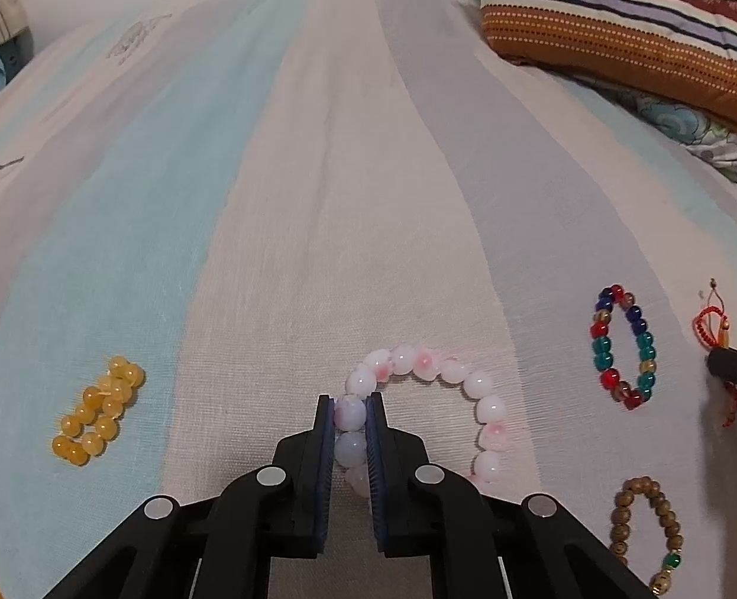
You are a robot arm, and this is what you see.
Depth comparison of the bed at pixel (339, 182) and point (511, 396): the farther is the bed at pixel (339, 182).
The direct distance between the bed at pixel (339, 182) and point (203, 408) works out to 16.0cm.
Point (408, 324) has a depth from the camera of 16.4cm.
Measured in 3D, the distance from point (647, 356) to point (91, 88) is 76.1cm.
From the camera's viewpoint, the closer of point (105, 398) and point (152, 108) is point (105, 398).
Seen from the camera, of point (203, 408) and point (91, 88) the further one is point (91, 88).
Point (647, 356) sits 16.1cm from the camera.
The segment joining point (511, 396) and point (105, 398) has a length of 17.7cm.
